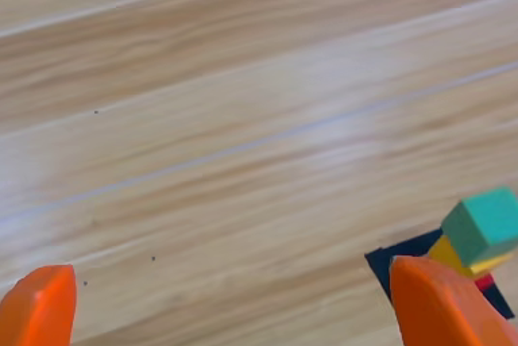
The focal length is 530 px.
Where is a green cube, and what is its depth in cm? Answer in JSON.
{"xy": [488, 225], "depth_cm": 38.8}
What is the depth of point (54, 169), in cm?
54.6
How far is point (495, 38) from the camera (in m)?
0.613
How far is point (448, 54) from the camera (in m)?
0.604
